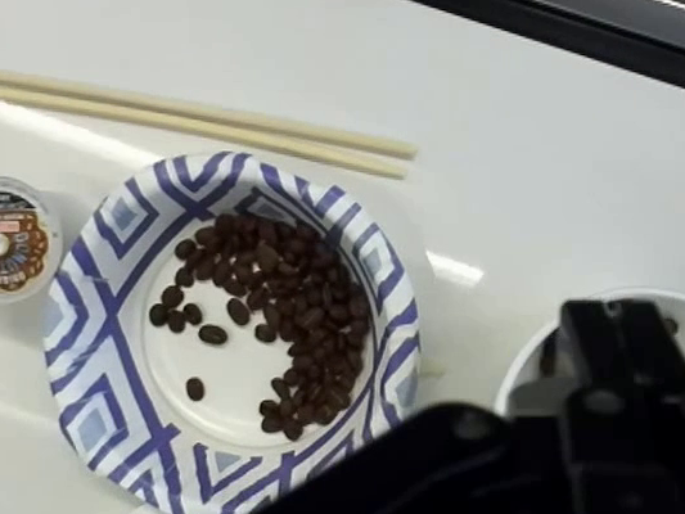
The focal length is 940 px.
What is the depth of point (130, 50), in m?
0.41
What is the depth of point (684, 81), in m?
0.43
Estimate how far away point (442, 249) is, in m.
0.40
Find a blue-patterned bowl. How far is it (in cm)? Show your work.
Pixel: (185, 449)
Opposite edges: (60, 425), (379, 230)
Size in the image = √((379 - 60)² + (425 - 230)²) = 374 px
True size ≈ 15.2 cm
Depth = focal length × true size / size in the image = 940 × 15.2 / 374 = 38.2 cm
